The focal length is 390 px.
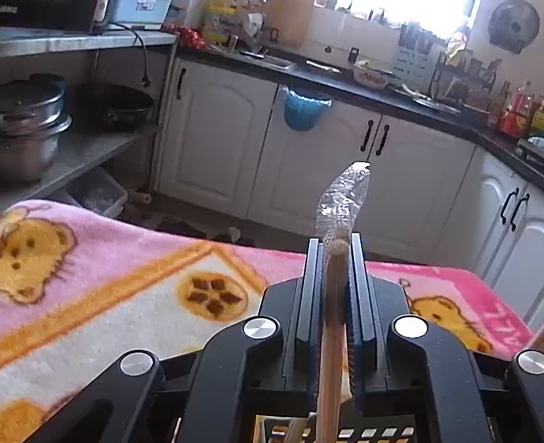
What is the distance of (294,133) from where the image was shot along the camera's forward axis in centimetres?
147.7

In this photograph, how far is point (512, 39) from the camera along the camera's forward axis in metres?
1.62

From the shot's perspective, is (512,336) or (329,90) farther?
(329,90)

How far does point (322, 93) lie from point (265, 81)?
0.725 feet

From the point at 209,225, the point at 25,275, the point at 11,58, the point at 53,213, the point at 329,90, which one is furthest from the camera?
the point at 209,225

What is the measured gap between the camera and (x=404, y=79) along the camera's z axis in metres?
1.81

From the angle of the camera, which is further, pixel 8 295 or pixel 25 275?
pixel 25 275

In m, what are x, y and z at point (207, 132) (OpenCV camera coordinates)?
(-0.263, -0.346, 1.531)

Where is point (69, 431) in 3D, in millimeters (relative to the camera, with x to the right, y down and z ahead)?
(-37, 38, 57)

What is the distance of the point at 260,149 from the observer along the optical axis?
1.53 m

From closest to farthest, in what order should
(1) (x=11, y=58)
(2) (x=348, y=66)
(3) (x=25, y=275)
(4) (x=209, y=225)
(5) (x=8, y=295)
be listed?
(5) (x=8, y=295) → (3) (x=25, y=275) → (1) (x=11, y=58) → (4) (x=209, y=225) → (2) (x=348, y=66)

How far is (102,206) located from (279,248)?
786 mm

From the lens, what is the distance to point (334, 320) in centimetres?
10.5

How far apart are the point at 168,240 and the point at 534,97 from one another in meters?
1.92

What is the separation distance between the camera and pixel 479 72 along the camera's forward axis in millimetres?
1686

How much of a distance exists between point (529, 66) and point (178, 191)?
1.90 m

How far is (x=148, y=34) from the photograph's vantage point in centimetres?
114.6

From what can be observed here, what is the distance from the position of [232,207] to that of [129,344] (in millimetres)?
1296

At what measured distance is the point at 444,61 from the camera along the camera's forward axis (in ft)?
5.65

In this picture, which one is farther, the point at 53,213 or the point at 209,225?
the point at 209,225

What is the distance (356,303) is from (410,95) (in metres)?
1.82

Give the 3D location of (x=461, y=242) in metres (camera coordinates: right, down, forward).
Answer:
(0.714, 0.095, 1.383)

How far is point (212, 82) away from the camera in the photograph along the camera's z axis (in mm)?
1441
